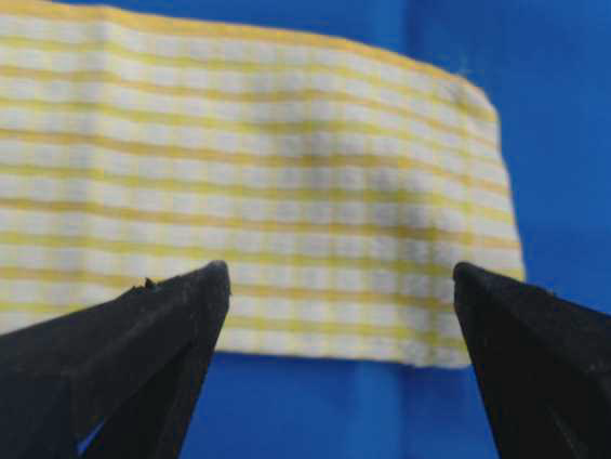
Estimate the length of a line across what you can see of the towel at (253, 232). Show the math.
Physical size ≈ 12.7 cm
Edge pixels: (244, 352), (270, 29)
Size in pixels = √((270 − 244)² + (352 − 29)²) = 324 px
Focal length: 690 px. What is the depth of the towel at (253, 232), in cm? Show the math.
Distance from the camera = focal length × physical size / size in pixels = 690 × 12.7 / 324 = 27.0 cm
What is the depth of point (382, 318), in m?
0.262
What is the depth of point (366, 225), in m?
0.265
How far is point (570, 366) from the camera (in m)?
0.098
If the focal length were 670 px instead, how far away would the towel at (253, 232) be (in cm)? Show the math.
Distance from the camera = focal length × physical size / size in pixels = 670 × 12.7 / 324 = 26.3 cm
